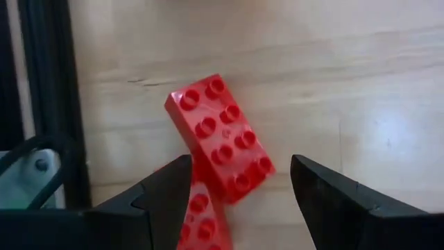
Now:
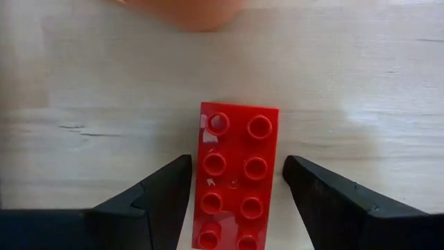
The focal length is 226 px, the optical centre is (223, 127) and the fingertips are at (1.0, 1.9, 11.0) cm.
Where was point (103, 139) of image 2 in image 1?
[160, 87]
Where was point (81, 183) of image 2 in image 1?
[140, 126]
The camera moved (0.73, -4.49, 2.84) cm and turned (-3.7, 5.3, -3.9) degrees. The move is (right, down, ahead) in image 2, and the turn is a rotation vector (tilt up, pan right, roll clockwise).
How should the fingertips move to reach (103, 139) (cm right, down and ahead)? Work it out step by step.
Same point in image 1: (160, 87)
Lens distortion: small
Without the rotation = (160, 87) rotated by (3.7, -5.3, 3.9) degrees = (139, 65)
Disparity in y = 65 - 139 = -74 px
Pixels from centre = 65 - 127 = -62 px
Depth = (focal length × move down - pixels from centre × move ahead) / disparity = (226 × (-4.49) - (-62) × 2.84) / (-74) = (-1014.74 - (-176.08)) / (-74) = -838.66 / (-74) = 11.3 cm
Right of the camera = (x - centre x) × depth / focal length = (103 - 223) × 11.3 / 226 = -6.0 cm
Down from the camera = (y - centre y) × depth / focal length = (139 - 127) × 11.3 / 226 = 0.6 cm
From the fingertips = (right, down, depth) - fingertips = (-6.0, 0.6, 11.3) - (1.0, 1.9, 11.0) = (-7.0, -1.3, 0.3) cm
Between the fingers? no
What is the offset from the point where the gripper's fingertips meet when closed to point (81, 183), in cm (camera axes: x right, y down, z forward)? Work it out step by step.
Same point in image 1: (140, 126)
Lens distortion: small
Without the rotation = (140, 126) rotated by (3.7, -5.3, 3.9) degrees = (116, 104)
Disparity in y = 104 - 183 = -79 px
Pixels from centre = 104 - 127 = -23 px
Depth = (focal length × move down - pixels from centre × move ahead) / disparity = (226 × (-4.49) - (-23) × 2.84) / (-79) = (-1014.74 - (-65.32)) / (-79) = -949.42 / (-79) = 12.0 cm
Right of the camera ≈ -7.7 cm
Down from the camera ≈ 3.0 cm
From the fingertips = (right, down, depth) - fingertips = (-7.7, 3.0, 12.0) - (1.0, 1.9, 11.0) = (-8.7, 1.1, 1.0) cm
Between the fingers? no
